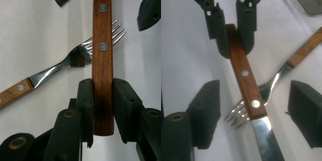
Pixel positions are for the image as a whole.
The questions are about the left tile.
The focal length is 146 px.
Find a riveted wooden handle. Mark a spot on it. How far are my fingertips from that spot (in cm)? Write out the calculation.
Where the fingertips would meet: pixel (102, 90), depth ≈ 11.4 cm
Riveted wooden handle: pixel (103, 67), depth ≈ 8.7 cm
Ahead = object depth - fingertip depth = 8.7 - 11.4 = -2.7 cm
Right of the fingertips ≈ -0.2 cm
Down from the fingertips ≈ -1.5 cm
Straight-line distance = sqrt(ahead^2 + right^2 + down^2) = sqrt((-2.7)^2 + (-0.2)^2 + (-1.5)^2) = 3.1 cm
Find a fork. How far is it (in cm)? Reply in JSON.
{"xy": [59, 65], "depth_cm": 14.9}
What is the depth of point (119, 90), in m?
0.080
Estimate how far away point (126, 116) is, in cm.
7.0
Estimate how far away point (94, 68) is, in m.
0.088
